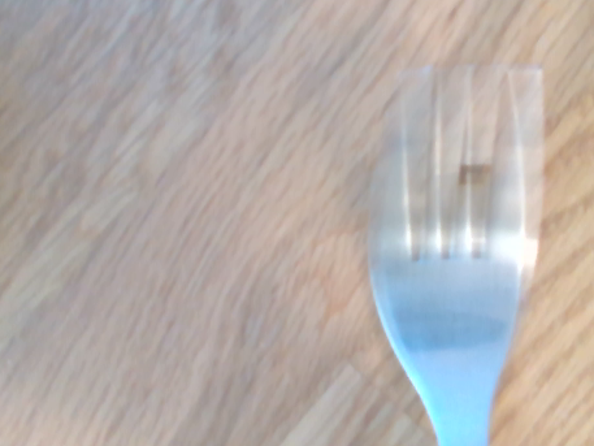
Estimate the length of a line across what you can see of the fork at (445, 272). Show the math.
True size ≈ 3.0 cm
Edges: (369, 268), (530, 278)
Size in the image = √((530 - 369)² + (278 - 268)²) = 161 px
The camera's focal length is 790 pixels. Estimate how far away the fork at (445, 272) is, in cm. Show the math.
Depth = focal length × true size / size in the image = 790 × 3.0 / 161 = 14.7 cm
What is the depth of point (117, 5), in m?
0.149
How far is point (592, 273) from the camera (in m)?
0.149
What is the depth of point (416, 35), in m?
0.150
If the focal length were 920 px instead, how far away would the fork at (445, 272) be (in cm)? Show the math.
Depth = focal length × true size / size in the image = 920 × 3.0 / 161 = 17.1 cm
